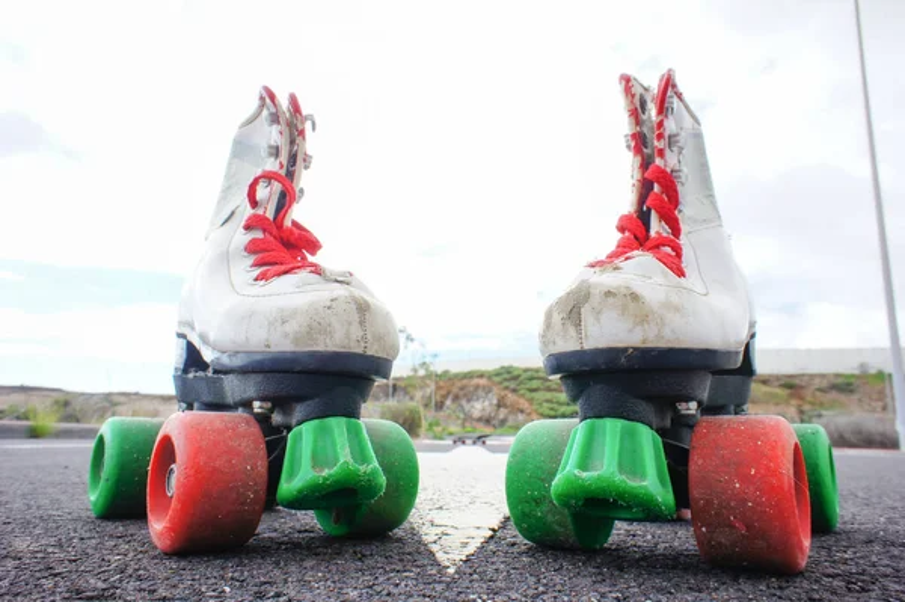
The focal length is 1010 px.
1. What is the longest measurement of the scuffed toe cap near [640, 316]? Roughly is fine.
9 cm
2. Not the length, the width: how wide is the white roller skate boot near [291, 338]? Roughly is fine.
11 cm
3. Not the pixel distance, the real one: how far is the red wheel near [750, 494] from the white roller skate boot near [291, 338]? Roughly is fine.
23 cm
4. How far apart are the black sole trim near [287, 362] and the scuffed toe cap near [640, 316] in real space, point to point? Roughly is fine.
17 cm
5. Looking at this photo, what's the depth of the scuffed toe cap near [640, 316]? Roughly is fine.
46 cm
